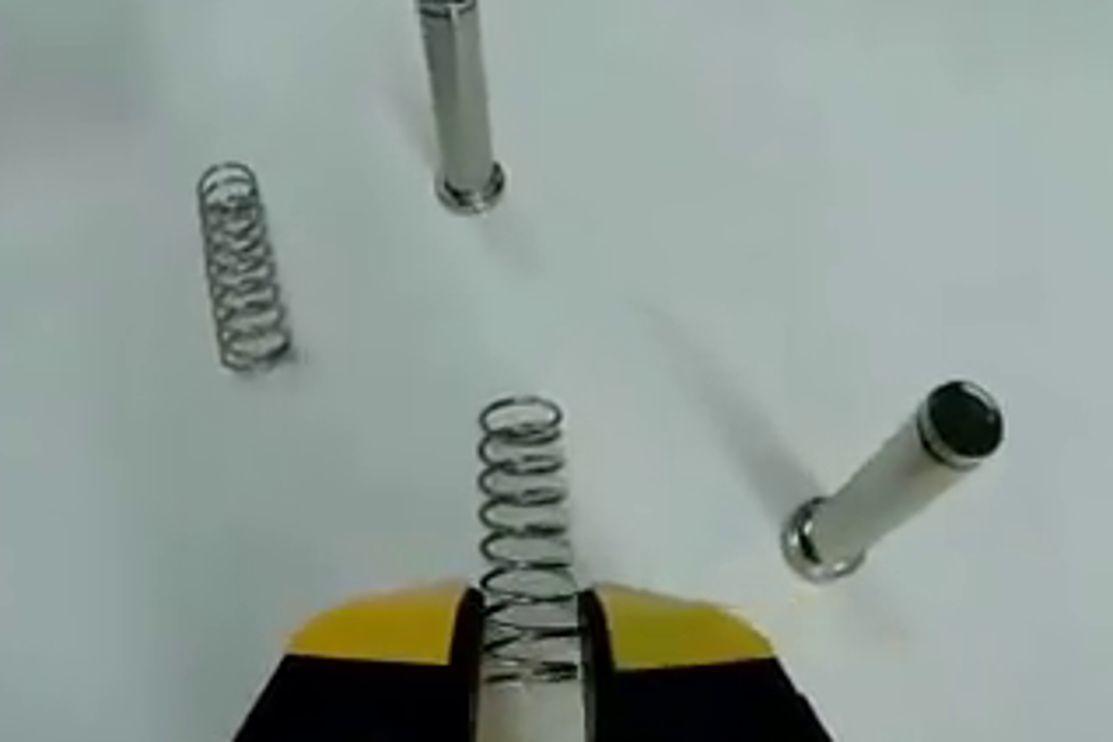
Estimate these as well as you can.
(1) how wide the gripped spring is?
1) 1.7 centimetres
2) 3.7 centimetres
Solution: 1
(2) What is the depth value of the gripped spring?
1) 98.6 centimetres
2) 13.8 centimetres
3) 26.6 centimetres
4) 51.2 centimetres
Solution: 2
